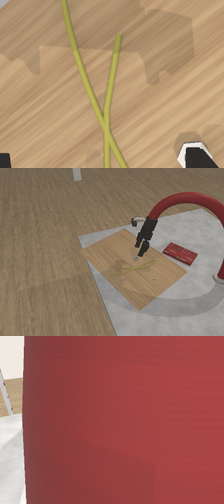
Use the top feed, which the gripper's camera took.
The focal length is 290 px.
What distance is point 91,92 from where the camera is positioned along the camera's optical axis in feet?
0.920

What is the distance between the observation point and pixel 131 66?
0.917ft

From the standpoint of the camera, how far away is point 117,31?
0.940 ft

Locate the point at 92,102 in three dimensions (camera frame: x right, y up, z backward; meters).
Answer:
(-0.019, -0.018, -0.279)

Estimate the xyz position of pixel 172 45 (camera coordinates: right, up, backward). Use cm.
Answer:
(5.8, 3.6, -27.2)

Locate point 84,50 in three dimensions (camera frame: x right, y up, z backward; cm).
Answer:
(-2.8, 3.4, -29.3)

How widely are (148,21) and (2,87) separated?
0.557 feet

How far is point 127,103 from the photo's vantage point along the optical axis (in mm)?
277

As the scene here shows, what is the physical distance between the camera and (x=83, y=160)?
0.282 metres

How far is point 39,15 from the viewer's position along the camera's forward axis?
0.309m

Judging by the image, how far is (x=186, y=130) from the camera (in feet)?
0.859

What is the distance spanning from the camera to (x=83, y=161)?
0.282 meters

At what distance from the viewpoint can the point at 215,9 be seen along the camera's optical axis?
0.266 metres
